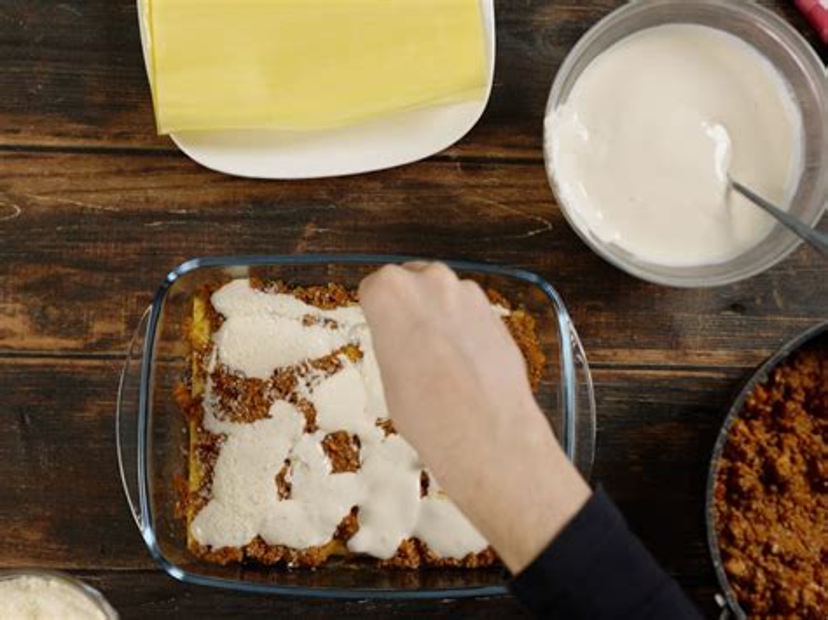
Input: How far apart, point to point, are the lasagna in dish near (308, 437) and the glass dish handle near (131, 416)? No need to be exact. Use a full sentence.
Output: Measured point to point, the lasagna in dish near (308, 437) and the glass dish handle near (131, 416) are 132 mm apart.
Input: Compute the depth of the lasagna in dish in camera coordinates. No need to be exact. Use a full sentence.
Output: From the lens, the lasagna in dish is about 1132 mm away.
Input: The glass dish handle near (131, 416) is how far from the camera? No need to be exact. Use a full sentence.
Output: The picture puts the glass dish handle near (131, 416) at a depth of 1150 mm.
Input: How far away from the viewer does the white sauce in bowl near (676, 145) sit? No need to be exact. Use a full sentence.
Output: The distance between the lens and the white sauce in bowl near (676, 145) is 1135 mm.
